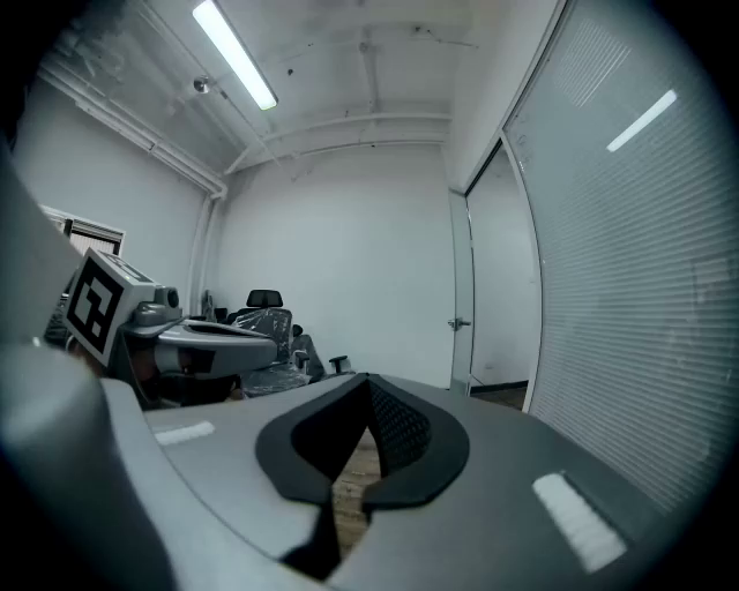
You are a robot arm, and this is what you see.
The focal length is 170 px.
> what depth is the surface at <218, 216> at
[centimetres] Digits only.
208.4
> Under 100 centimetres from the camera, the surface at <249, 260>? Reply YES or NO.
NO.
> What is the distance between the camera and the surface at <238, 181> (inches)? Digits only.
84.3
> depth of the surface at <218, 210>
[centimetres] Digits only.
206.0
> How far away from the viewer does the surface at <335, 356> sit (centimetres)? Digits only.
183.6
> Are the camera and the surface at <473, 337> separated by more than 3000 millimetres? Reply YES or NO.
NO.
